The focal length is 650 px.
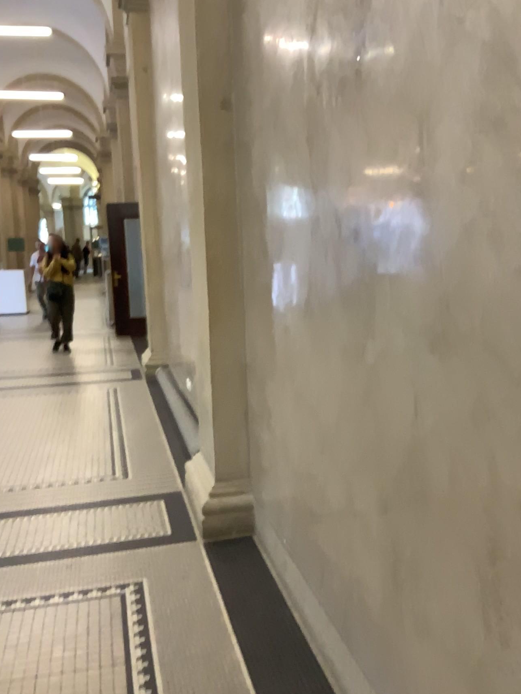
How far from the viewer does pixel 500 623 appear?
4.04 feet

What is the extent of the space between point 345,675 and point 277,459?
928 mm

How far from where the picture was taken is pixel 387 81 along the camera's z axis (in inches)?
60.7

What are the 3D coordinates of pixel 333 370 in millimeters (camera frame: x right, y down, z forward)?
(228, 75, 2066)

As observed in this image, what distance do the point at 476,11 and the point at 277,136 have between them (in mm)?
1326

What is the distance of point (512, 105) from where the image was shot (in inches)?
43.2

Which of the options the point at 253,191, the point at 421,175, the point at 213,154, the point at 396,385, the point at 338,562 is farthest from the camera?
the point at 213,154

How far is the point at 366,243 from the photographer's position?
1.74 metres

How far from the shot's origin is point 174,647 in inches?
97.1

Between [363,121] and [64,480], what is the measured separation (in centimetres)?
334

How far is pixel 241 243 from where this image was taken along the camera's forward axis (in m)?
3.15

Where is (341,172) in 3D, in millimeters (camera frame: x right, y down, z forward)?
(232, -496, 1876)

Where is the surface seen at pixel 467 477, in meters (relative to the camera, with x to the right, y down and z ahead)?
(0.42, 0.26, 1.31)

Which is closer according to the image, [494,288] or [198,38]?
[494,288]

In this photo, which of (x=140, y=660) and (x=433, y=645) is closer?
(x=433, y=645)

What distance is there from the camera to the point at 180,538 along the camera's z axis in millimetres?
3390

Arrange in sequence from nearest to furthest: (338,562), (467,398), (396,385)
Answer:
1. (467,398)
2. (396,385)
3. (338,562)

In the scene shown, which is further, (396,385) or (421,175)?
(396,385)

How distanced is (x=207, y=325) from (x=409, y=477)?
1.99 metres

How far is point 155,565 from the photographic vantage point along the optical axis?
3112 millimetres

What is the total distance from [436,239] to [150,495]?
9.89 ft

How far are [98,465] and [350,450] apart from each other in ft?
9.79

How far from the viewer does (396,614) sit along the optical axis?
1.69 metres
